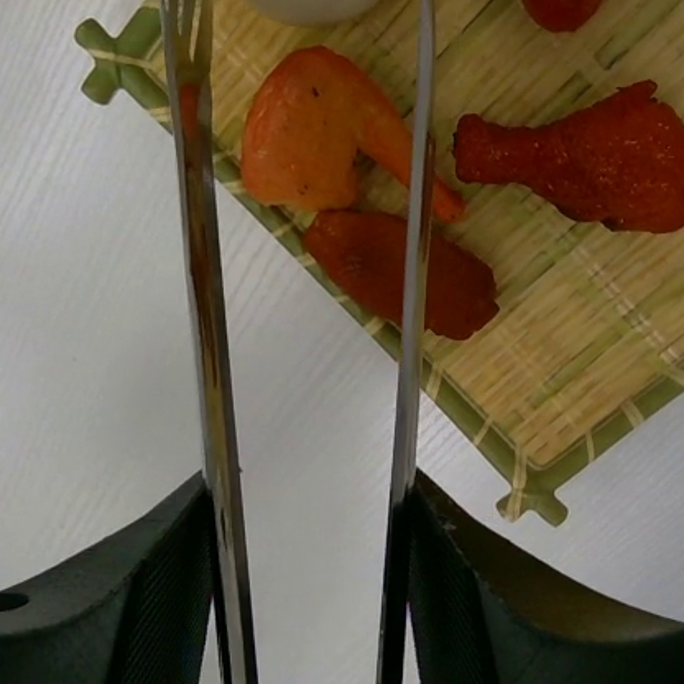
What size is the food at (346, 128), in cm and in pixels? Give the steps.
Physical size ≈ 4.8 cm
Opposite edges: (245, 128), (406, 128)
Size in the image = 406 - 245 = 161 px
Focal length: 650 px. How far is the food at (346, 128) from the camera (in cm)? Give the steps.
Distance = focal length × physical size / size in the image = 650 × 4.8 / 161 = 19.4 cm
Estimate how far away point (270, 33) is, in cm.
20.1
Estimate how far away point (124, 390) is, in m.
0.27
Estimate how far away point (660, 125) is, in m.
0.17
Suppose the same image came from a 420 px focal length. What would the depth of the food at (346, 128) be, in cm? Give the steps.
Distance = focal length × physical size / size in the image = 420 × 4.8 / 161 = 12.5 cm
